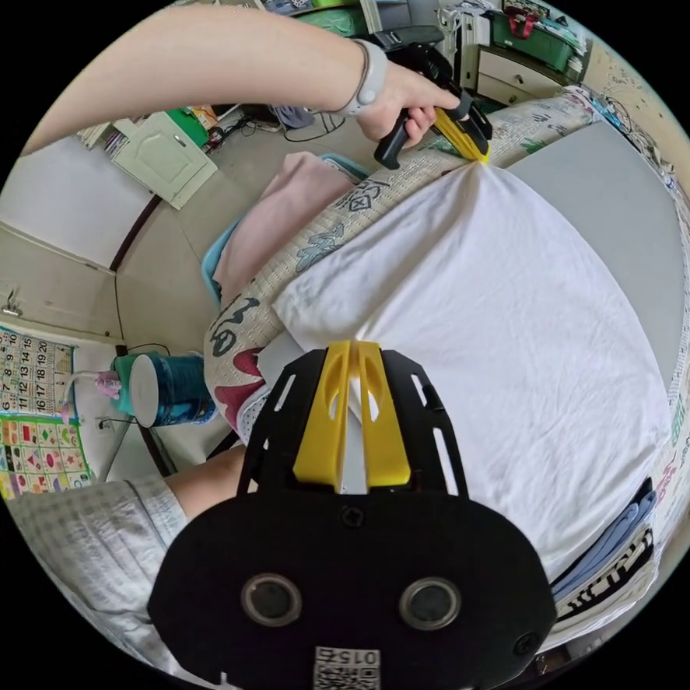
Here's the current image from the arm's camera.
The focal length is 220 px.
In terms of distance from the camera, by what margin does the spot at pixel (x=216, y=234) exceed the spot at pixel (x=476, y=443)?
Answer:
about 810mm
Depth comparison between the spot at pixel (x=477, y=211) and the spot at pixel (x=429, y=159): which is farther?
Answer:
the spot at pixel (x=429, y=159)
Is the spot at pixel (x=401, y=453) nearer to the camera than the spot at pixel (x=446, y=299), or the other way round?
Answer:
the spot at pixel (x=401, y=453)
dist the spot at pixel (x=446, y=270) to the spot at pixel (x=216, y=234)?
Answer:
about 1196mm
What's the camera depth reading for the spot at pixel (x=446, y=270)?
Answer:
about 158mm
